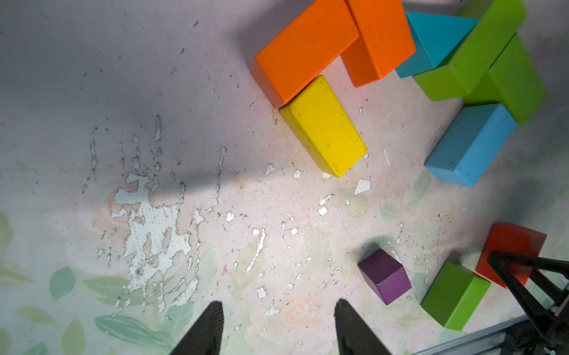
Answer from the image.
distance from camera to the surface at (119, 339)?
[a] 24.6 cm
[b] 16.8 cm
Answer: b
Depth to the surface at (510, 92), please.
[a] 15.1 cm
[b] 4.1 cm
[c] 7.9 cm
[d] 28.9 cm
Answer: a
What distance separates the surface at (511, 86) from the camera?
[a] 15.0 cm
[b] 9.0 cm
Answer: a
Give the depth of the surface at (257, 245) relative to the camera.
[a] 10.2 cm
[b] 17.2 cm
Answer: b
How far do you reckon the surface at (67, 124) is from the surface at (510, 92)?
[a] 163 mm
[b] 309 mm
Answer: b
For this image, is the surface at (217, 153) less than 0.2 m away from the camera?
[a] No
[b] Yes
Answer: b
